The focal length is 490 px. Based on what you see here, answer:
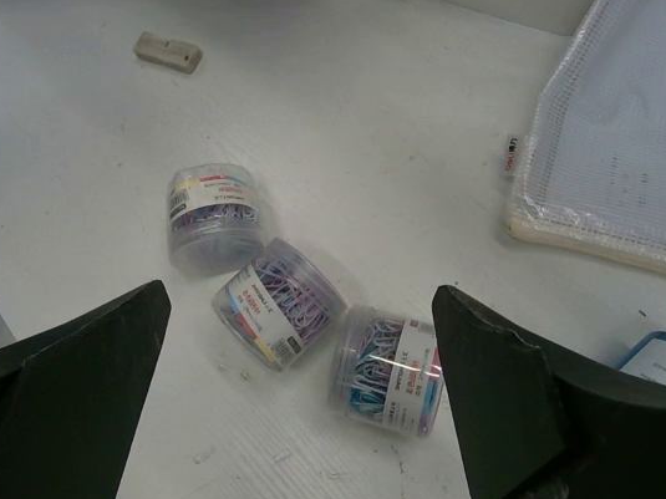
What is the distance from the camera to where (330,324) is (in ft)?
0.907

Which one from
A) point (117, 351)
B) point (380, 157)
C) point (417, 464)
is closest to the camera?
point (117, 351)

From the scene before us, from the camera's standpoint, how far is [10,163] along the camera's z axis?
38.3 cm

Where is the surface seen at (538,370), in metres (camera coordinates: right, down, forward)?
(0.035, 0.021, 0.085)

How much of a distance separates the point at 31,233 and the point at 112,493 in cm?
31.0

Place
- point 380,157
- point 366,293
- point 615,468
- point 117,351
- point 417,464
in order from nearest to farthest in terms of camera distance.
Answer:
point 615,468 < point 117,351 < point 417,464 < point 366,293 < point 380,157

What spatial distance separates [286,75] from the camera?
368 mm

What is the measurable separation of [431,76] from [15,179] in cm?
33.1

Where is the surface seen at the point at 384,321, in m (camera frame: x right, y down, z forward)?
(0.026, 0.037, 0.254)

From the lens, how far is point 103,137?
1.235 ft

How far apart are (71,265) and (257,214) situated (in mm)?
151

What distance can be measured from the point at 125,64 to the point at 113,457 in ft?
1.215

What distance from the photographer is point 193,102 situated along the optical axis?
1.226 feet

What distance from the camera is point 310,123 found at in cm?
35.2

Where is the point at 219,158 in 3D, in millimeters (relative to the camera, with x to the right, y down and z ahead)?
(-83, -67, 354)

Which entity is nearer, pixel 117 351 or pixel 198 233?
pixel 117 351

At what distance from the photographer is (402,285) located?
30.5 cm

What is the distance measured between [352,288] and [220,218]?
9.3 cm

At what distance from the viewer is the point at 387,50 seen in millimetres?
362

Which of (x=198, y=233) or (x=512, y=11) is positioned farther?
(x=512, y=11)

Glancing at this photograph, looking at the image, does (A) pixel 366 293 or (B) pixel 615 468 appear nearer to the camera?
(B) pixel 615 468

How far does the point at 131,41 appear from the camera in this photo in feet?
1.324

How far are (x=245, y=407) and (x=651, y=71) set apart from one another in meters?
0.336
